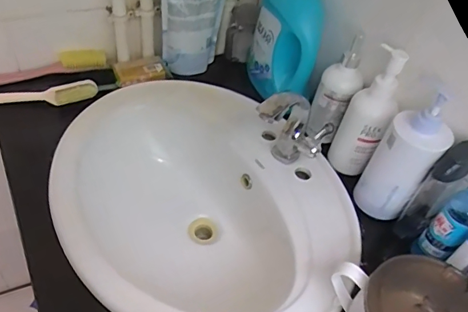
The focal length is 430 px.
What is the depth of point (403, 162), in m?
0.601
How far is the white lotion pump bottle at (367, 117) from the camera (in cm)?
67.5
